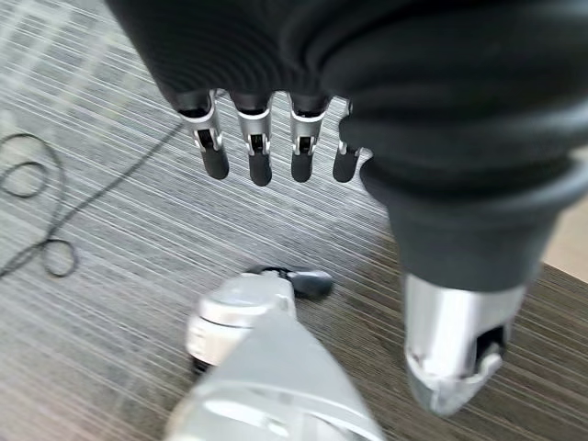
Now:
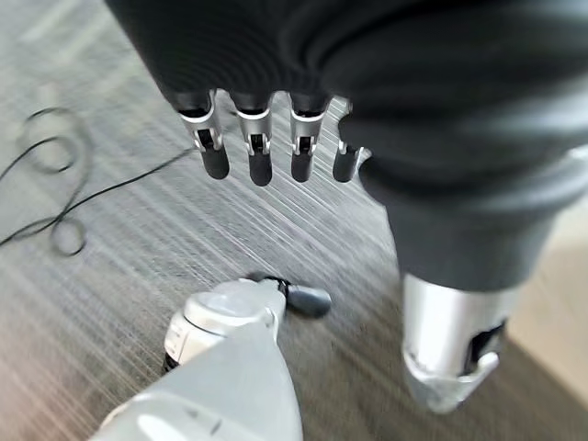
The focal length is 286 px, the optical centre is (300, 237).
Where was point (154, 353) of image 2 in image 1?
[175, 348]
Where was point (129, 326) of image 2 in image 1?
[142, 329]
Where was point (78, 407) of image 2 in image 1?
[113, 420]
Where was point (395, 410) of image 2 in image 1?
hidden
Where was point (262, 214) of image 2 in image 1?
[246, 189]
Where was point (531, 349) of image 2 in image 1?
hidden
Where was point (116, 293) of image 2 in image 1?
[121, 301]
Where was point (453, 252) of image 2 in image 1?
on the gripper
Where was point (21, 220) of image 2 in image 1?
[8, 254]
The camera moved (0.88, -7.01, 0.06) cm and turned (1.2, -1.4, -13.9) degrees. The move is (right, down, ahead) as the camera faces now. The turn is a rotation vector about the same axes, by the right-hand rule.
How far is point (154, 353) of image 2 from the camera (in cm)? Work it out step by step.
In image 1: (175, 348)
Lens distortion: small
Corrected for the turn = (175, 348) rotated by (-1.2, 1.4, 13.9) degrees = (159, 321)
Parallax in y = 321 - 353 = -32 px
Pixels from centre = 321 - 237 = 84 px
Depth = (focal length × move down - pixels from centre × move ahead) / parallax = (286 × (-7.01) - 84 × 0.06) / (-32) = (-2004.86 - 5.04) / (-32) = -2009.9 / (-32) = 62.8 cm
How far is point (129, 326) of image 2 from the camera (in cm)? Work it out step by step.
In image 1: (142, 329)
Lens distortion: small
Corrected for the turn = (142, 329) rotated by (-1.2, 1.4, 13.9) degrees = (132, 295)
Parallax in y = 295 - 326 = -31 px
Pixels from centre = 295 - 237 = 58 px
Depth = (focal length × move down - pixels from centre × move ahead) / parallax = (286 × (-7.01) - 58 × 0.06) / (-31) = (-2004.86 - 3.48) / (-31) = -2008.34 / (-31) = 64.8 cm
